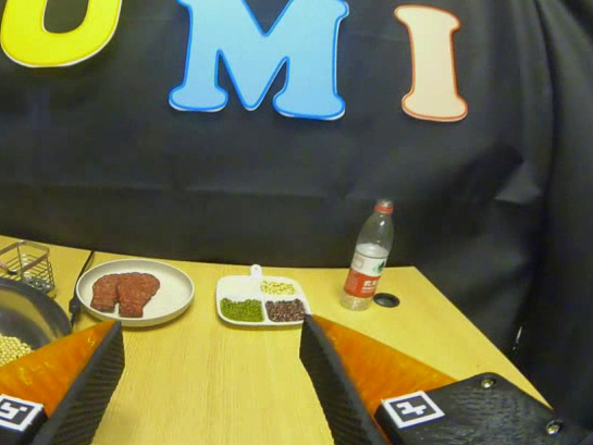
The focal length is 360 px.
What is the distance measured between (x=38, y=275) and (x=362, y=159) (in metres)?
0.68

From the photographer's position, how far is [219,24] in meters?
0.56

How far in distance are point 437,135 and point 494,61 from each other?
0.933ft

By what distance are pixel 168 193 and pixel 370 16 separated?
1.993 ft

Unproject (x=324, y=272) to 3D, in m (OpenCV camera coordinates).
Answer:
(0.066, 0.126, 0.774)

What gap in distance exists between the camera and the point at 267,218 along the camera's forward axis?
2.397 ft

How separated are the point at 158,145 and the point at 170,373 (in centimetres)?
48.3

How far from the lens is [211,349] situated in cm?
48.3

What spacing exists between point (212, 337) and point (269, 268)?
0.28 meters

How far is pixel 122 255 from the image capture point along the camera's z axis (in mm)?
714

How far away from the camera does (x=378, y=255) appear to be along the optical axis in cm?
59.6

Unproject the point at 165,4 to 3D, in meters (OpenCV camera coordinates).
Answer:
(-0.234, -0.489, 0.530)

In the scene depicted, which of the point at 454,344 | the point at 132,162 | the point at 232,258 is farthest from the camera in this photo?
the point at 232,258

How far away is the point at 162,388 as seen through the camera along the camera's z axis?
0.39 metres

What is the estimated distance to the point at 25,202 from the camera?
2.004ft

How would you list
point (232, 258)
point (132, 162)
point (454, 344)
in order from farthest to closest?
point (232, 258) → point (132, 162) → point (454, 344)

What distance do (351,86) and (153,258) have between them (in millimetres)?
597

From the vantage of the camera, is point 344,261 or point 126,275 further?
point 344,261

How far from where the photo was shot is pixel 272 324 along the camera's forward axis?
0.55m

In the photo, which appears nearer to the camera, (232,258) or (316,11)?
(316,11)

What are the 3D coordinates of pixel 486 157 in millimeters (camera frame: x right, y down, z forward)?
(471, -155, 745)

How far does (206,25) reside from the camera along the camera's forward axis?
56.1 centimetres

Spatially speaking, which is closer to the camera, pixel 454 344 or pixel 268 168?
pixel 454 344
